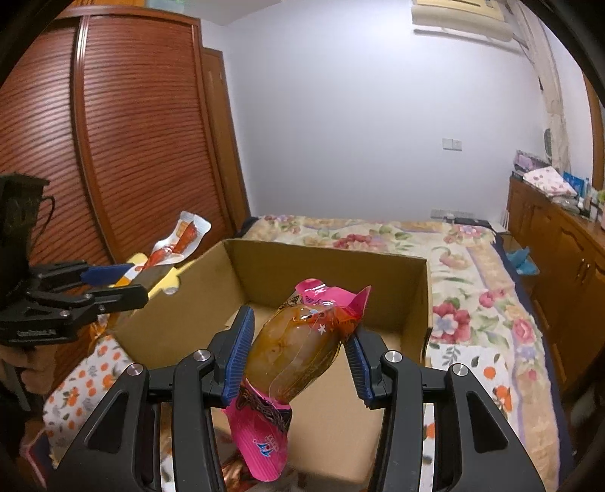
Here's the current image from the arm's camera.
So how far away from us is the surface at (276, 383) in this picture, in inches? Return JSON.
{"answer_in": 3.7}
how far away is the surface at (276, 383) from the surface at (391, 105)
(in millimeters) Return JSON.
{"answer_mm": 1947}
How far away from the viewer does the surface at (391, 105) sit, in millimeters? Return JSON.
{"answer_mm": 1444}
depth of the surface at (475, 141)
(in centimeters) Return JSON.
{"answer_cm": 128.9}
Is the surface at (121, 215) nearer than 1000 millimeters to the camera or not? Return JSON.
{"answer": true}
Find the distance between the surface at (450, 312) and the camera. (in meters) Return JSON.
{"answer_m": 0.615}
